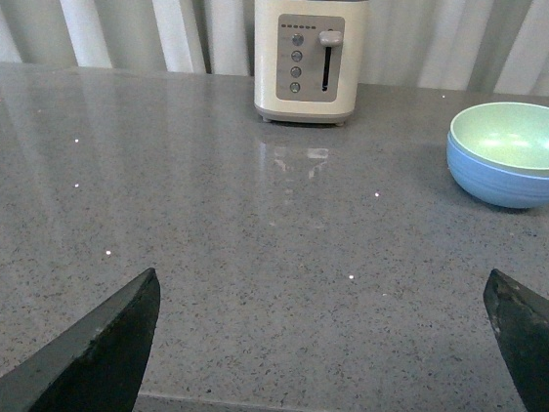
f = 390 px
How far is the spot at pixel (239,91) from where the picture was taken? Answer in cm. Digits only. 72.7
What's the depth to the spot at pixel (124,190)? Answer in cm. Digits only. 42.0
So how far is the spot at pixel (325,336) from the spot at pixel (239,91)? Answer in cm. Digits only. 56.2
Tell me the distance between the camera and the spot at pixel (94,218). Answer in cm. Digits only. 37.8
